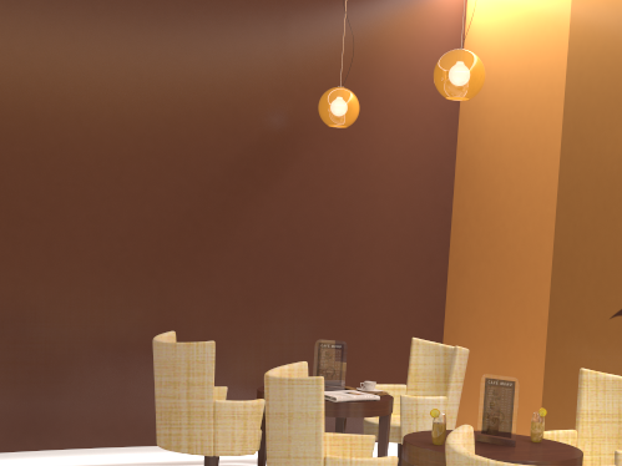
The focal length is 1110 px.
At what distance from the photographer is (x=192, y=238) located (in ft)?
26.7

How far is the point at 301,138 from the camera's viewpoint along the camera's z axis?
28.0 feet

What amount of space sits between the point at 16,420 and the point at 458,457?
5011 millimetres

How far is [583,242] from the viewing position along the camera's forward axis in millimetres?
7295

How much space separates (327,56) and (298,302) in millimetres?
1906

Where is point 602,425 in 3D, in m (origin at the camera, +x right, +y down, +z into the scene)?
(1.61, 1.06, 5.97)

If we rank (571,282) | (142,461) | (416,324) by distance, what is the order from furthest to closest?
1. (416,324)
2. (142,461)
3. (571,282)

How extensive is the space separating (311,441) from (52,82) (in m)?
3.86

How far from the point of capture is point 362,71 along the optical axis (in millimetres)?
8744

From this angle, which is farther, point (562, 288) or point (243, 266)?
point (243, 266)

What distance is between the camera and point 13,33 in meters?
7.44

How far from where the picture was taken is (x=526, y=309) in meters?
7.88

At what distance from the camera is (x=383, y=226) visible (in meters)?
8.82

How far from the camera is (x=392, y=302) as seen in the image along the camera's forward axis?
885cm

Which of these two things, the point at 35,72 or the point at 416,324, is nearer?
the point at 35,72

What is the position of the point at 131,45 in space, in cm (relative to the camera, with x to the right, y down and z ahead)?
(-125, -130, 791)

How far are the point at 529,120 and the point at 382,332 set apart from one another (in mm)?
2060

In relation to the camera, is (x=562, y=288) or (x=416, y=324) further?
(x=416, y=324)

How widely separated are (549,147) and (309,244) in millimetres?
1993

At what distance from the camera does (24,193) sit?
749 cm

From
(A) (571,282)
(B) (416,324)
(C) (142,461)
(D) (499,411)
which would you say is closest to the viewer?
(D) (499,411)

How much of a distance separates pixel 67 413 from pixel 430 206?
3288 mm

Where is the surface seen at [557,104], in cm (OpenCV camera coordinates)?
(173, -91, 773)
